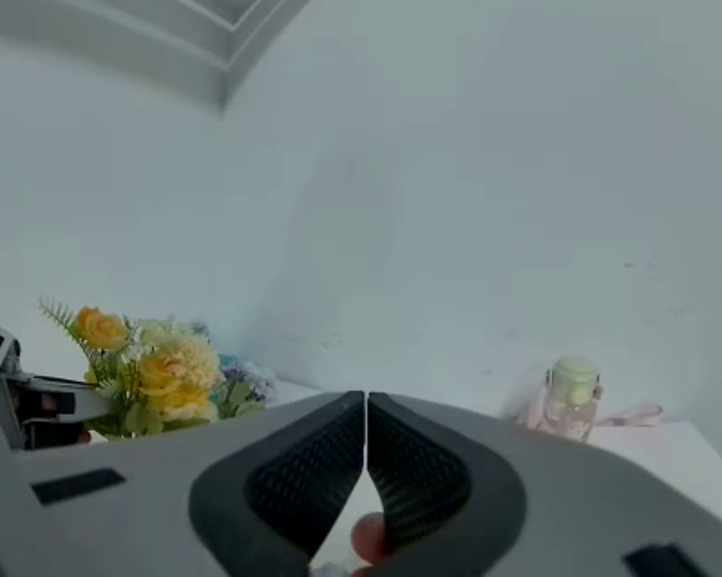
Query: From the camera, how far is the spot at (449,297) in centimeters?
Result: 51.4 centimetres
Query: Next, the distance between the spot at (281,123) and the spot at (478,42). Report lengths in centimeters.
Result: 51.0 centimetres
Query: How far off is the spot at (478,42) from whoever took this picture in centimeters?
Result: 39.9 centimetres
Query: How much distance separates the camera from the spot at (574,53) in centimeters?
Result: 32.4 centimetres
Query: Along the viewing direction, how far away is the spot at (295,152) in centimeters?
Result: 62.1 centimetres
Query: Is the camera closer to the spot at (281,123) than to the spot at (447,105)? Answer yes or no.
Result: No
